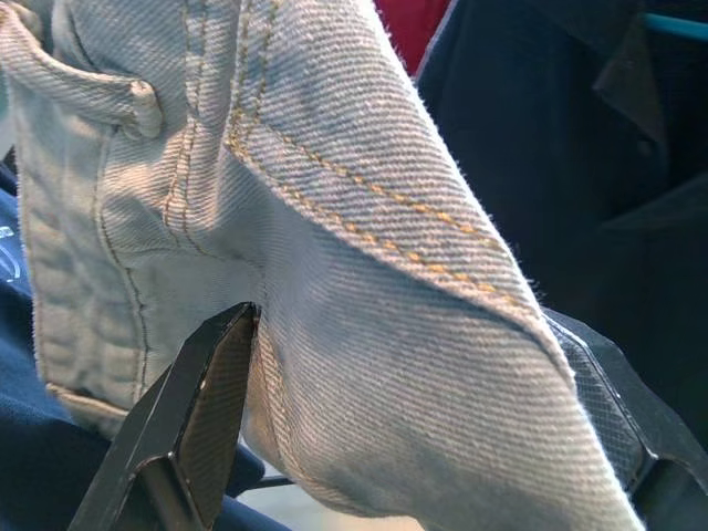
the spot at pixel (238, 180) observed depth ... 3in
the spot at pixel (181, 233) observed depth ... 4in
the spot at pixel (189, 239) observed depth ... 4in
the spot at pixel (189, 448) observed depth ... 3in
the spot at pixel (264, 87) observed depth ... 3in
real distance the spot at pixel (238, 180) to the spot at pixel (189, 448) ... 2in
